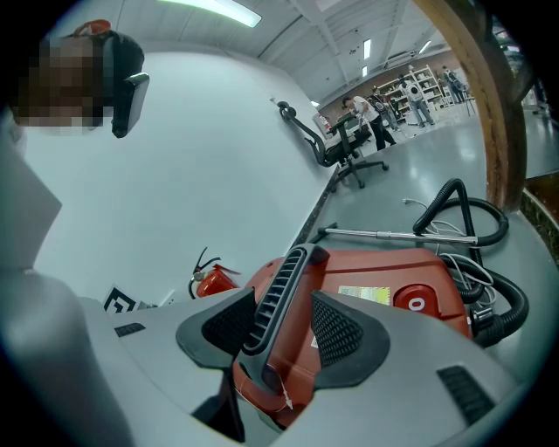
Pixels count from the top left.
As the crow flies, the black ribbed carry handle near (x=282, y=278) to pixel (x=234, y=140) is 924 mm.
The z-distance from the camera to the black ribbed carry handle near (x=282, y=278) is 116 mm.
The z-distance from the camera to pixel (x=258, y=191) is 807 mm.
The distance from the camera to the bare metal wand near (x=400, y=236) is 447 mm.
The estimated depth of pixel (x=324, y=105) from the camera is 4430 mm.
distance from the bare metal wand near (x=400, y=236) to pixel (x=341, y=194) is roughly 915 mm
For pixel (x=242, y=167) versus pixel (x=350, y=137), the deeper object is pixel (x=350, y=137).
